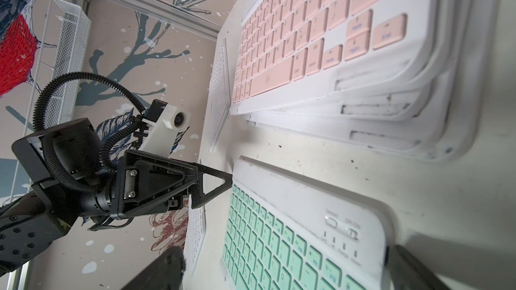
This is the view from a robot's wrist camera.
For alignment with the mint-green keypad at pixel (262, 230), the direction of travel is left.
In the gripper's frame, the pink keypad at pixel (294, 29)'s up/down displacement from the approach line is 8.6 cm up.
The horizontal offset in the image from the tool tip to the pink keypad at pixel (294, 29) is 0.6 cm right.
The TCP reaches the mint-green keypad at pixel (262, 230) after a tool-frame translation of 2.4 cm left, 8.4 cm down and 8.7 cm forward.
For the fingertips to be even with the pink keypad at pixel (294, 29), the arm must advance 10.8 cm.
